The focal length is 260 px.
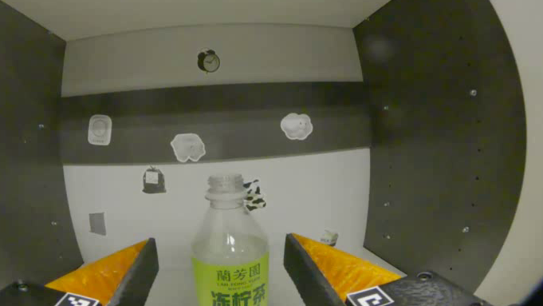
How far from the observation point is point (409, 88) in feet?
0.933

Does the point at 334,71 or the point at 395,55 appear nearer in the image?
the point at 395,55

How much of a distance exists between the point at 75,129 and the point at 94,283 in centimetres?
30.0

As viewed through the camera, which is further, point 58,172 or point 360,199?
point 360,199

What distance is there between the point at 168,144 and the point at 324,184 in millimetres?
234

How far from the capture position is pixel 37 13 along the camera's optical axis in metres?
0.164

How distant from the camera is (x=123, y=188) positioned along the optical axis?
1.009ft

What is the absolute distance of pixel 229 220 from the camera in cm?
17.2

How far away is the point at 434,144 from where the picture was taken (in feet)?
0.834

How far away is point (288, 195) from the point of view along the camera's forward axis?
0.364 metres

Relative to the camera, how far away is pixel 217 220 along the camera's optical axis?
0.171m

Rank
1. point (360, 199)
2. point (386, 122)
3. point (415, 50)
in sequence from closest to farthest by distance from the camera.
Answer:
1. point (415, 50)
2. point (386, 122)
3. point (360, 199)

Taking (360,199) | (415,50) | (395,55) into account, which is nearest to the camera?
(415,50)

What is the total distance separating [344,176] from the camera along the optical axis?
1.263 ft

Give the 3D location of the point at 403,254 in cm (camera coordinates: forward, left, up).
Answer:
(30.4, -19.4, -16.6)

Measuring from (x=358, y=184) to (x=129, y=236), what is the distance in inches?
14.21

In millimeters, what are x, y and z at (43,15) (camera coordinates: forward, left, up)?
(174, 276, 191)

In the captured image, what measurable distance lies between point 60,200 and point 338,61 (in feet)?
1.608

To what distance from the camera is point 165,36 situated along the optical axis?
302 millimetres

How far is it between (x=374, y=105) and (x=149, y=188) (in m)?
0.359

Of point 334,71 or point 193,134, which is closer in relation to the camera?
point 193,134

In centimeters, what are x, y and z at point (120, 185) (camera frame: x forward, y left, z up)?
(30.6, 20.5, -5.7)

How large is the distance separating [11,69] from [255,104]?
323mm
